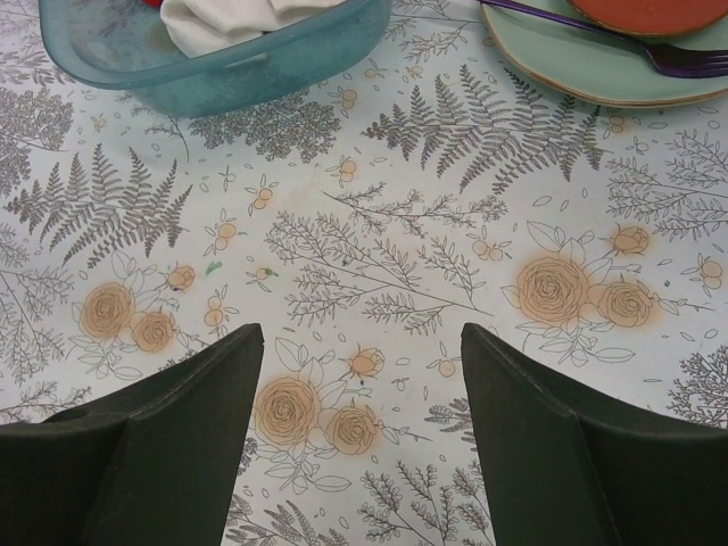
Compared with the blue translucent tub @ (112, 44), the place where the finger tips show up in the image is lower.
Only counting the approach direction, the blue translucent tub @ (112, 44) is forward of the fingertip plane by 318 mm.
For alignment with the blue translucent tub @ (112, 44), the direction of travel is left.
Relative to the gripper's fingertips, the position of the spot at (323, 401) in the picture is lower.
